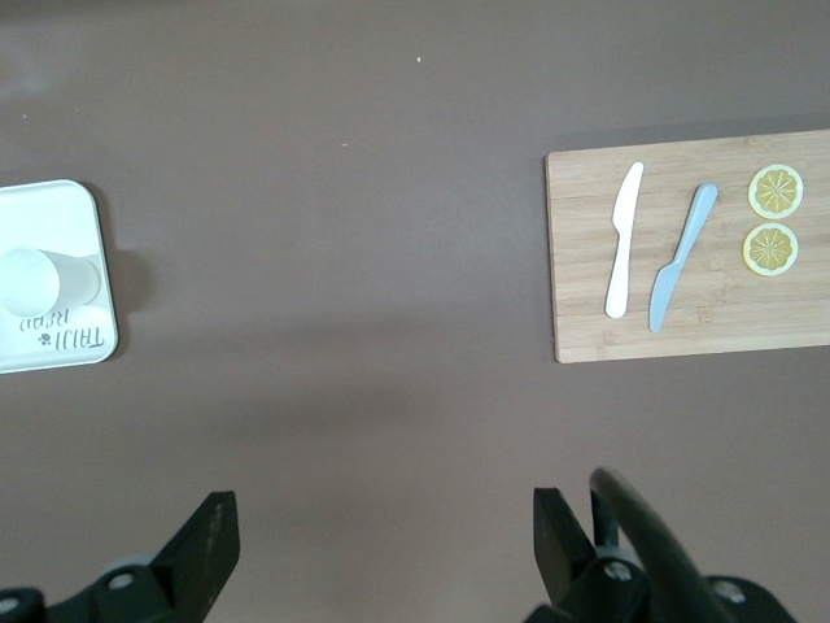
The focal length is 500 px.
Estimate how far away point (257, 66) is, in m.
0.575
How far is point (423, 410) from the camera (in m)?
0.602
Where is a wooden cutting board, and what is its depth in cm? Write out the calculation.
Pixel: (728, 308)
Edge pixels: (685, 142), (700, 352)
Apparent span = √((700 − 685)² + (352 − 142)²) = 211 px
Real span ≈ 23.6 cm
Depth = focal length × real span ÷ apparent span = 500 × 23.6 ÷ 211 = 55.9 cm
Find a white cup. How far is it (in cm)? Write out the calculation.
Pixel: (42, 282)
Edge pixels: (50, 252), (50, 312)
Apparent span = 312 − 252 = 60 px
Real span ≈ 6.4 cm
Depth = focal length × real span ÷ apparent span = 500 × 6.4 ÷ 60 = 53.3 cm
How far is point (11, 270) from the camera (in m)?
0.526
